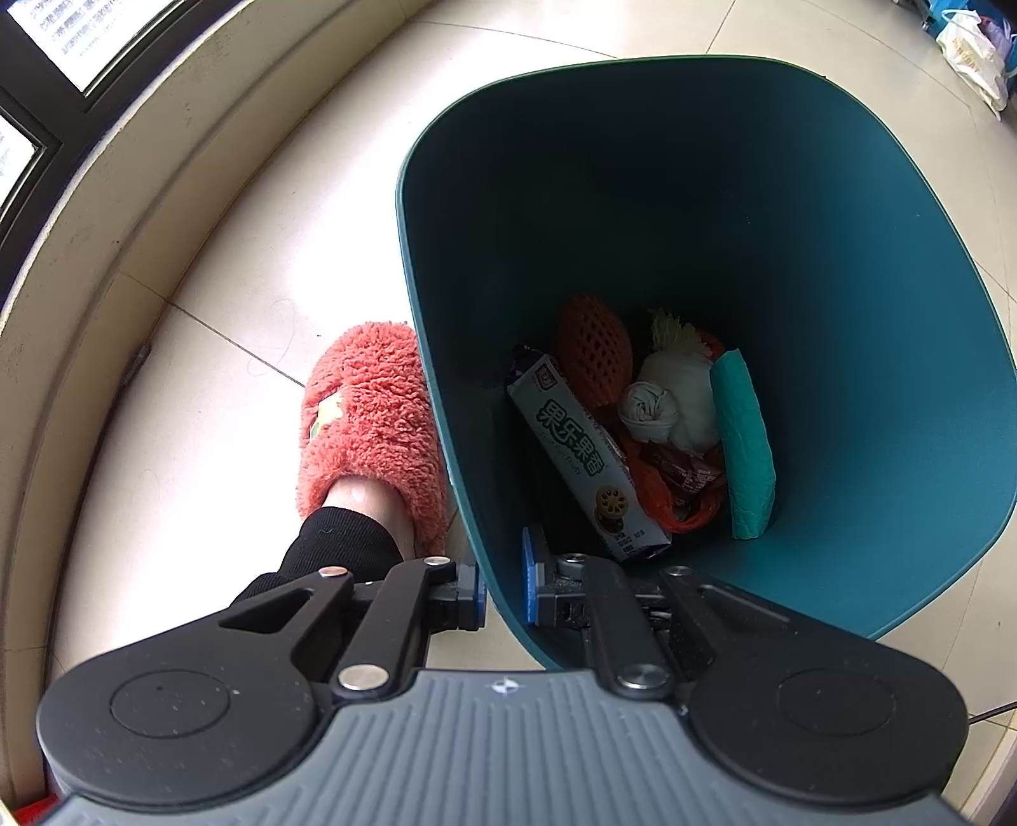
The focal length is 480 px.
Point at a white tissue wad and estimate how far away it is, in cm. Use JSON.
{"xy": [668, 403], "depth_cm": 33.7}
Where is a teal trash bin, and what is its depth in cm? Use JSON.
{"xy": [890, 267], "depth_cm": 16.4}
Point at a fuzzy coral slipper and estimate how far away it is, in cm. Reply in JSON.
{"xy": [372, 432], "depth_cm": 35.1}
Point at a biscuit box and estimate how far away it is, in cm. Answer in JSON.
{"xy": [582, 451], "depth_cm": 35.6}
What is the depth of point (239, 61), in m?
0.405
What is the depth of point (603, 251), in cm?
29.4
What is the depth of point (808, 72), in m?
0.132
